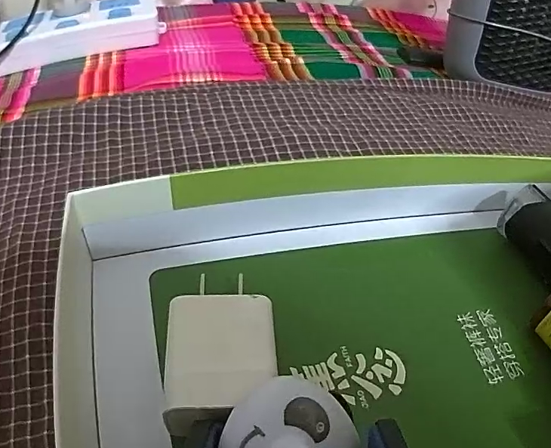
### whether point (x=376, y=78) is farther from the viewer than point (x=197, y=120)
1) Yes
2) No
1

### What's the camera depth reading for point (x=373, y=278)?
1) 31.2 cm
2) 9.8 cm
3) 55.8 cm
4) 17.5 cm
4

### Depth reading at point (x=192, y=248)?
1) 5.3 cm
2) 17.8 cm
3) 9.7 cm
2

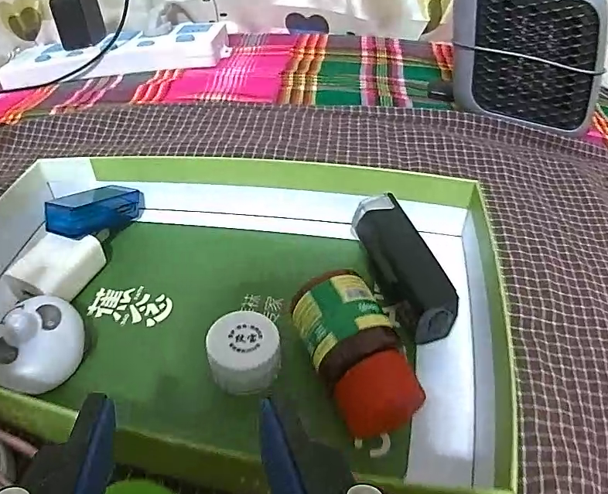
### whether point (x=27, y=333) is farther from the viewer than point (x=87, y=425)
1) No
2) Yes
2

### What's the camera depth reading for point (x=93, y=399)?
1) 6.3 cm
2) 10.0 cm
2

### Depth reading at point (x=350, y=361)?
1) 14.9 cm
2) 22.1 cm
1

